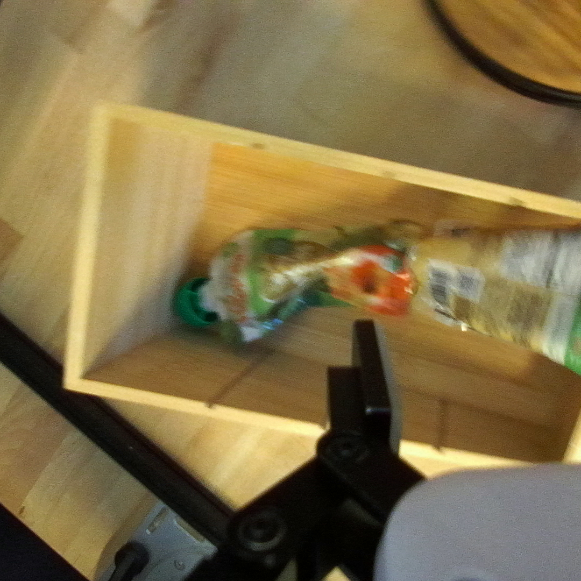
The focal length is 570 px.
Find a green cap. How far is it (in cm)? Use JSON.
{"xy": [190, 311], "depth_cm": 37.1}
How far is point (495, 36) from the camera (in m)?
0.304
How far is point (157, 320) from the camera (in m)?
0.358
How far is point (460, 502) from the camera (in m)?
0.076
